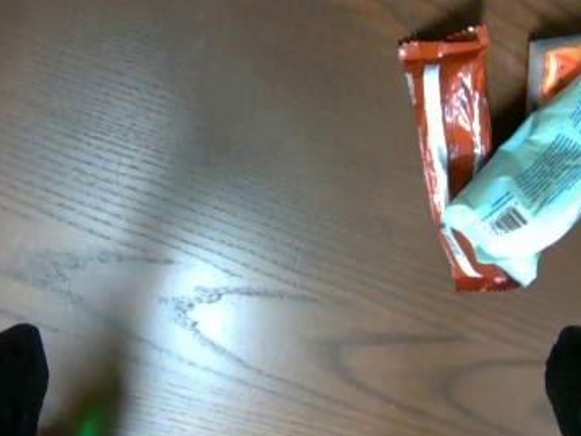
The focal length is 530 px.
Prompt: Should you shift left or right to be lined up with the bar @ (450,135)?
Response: Right, judging by the image.

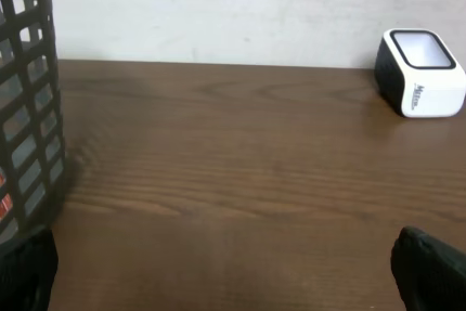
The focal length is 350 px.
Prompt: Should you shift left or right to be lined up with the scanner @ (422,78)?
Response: Right, judging by the image.

